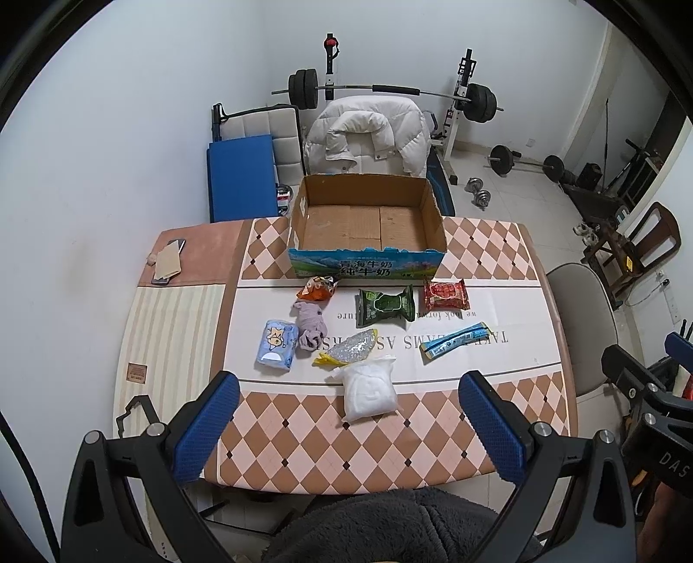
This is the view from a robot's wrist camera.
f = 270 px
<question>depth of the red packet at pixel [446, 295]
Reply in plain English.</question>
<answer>The red packet at pixel [446, 295] appears at a camera distance of 22.7 in.</answer>
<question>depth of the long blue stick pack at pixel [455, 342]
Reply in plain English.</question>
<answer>The long blue stick pack at pixel [455, 342] appears at a camera distance of 21.1 in.</answer>
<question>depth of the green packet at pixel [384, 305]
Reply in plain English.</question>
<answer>The green packet at pixel [384, 305] appears at a camera distance of 22.2 in.</answer>
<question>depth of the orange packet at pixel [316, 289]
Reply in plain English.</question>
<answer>The orange packet at pixel [316, 289] appears at a camera distance of 22.7 in.</answer>
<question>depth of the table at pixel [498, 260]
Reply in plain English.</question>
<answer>The table at pixel [498, 260] appears at a camera distance of 26.3 in.</answer>
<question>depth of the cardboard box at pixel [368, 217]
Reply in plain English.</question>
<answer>The cardboard box at pixel [368, 217] appears at a camera distance of 28.4 in.</answer>
